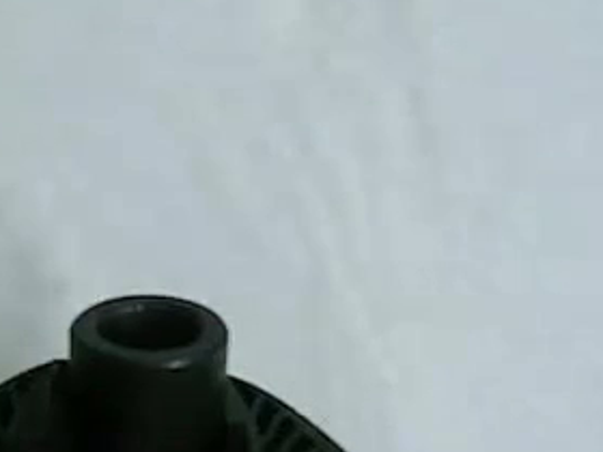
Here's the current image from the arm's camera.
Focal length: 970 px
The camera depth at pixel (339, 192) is 18.3 centimetres.
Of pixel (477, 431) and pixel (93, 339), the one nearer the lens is pixel (93, 339).
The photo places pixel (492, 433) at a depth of 17.5 centimetres.
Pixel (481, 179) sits 19.1 centimetres from the camera.
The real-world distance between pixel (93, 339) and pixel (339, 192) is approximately 7.7 centimetres.
